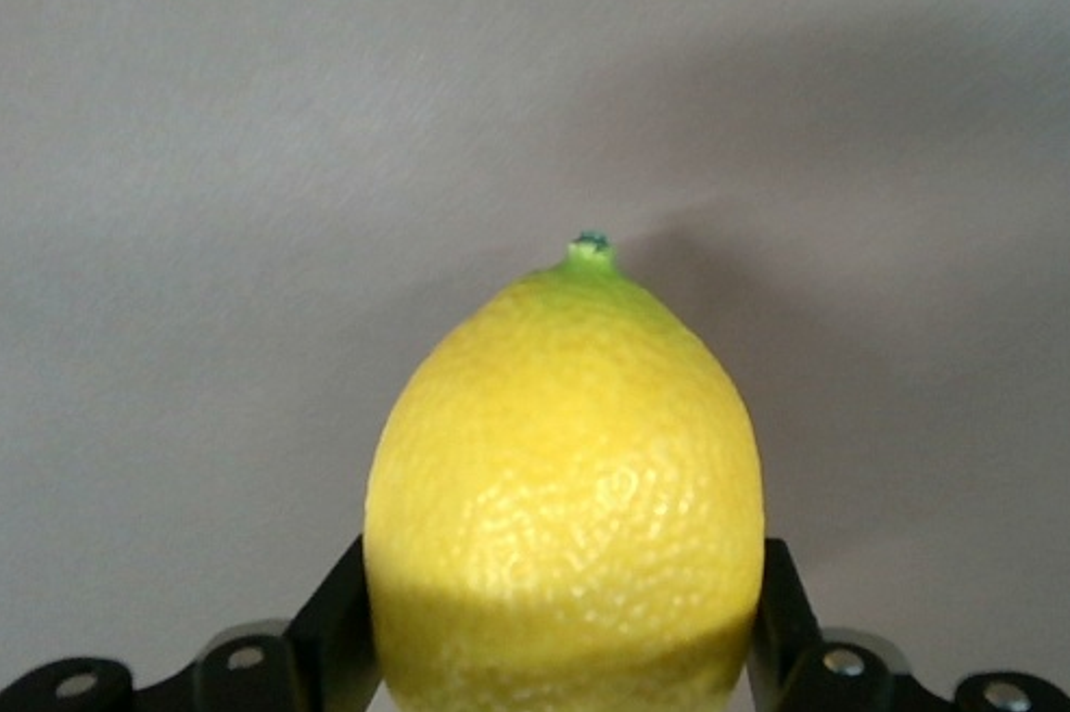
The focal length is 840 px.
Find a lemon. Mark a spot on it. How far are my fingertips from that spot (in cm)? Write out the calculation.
Where the fingertips would meet: pixel (570, 598), depth ≈ 16.4 cm
Lemon: pixel (565, 526), depth ≈ 11.3 cm
Ahead = object depth - fingertip depth = 11.3 - 16.4 = -5.1 cm
Right of the fingertips ≈ 0.3 cm
Down from the fingertips ≈ -2.9 cm
Straight-line distance = √(ahead² + right² + down²) = √((-5.1)² + 0.3² + (-2.9)²) = 5.9 cm
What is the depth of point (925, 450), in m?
0.180
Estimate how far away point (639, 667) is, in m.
0.115
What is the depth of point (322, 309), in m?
0.183
